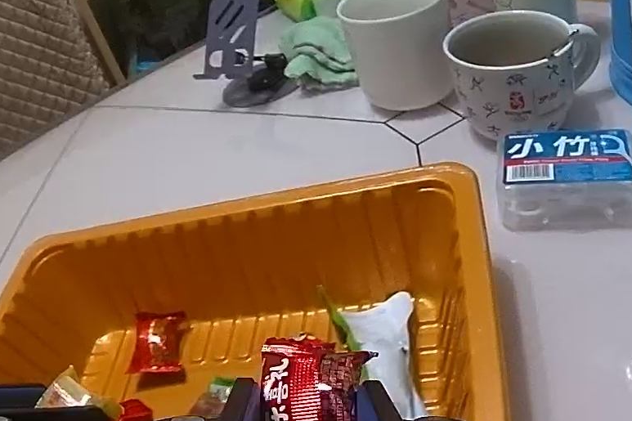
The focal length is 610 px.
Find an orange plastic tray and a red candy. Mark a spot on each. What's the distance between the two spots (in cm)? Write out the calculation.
Orange plastic tray: pixel (244, 239), depth ≈ 33.1 cm
Red candy: pixel (159, 338), depth ≈ 34.5 cm
Offset across the image ≈ 7.7 cm
Depth offset = 34.5 - 33.1 = 1.4 cm
Distance = sqrt(offset across the image^2 + depth offset^2) = sqrt(7.7^2 + 1.4^2) = 7.8 cm
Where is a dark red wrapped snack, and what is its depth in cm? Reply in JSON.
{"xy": [310, 419], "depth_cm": 13.8}
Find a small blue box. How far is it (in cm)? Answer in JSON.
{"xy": [567, 166], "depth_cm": 32.6}
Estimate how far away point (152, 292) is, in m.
0.362
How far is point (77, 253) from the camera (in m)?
0.359
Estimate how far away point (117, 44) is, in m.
1.166
